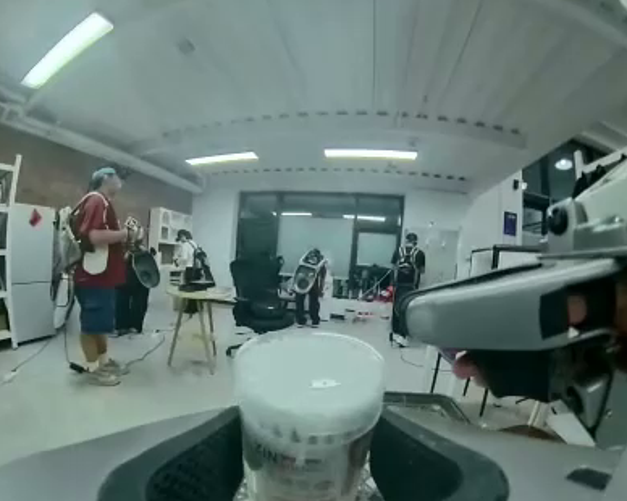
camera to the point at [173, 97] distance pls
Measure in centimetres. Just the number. 251.0
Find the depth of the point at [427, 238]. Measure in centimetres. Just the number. 415.7
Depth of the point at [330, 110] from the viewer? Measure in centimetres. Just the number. 288.2
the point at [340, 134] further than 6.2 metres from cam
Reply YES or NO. NO
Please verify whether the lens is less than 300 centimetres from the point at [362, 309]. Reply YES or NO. NO
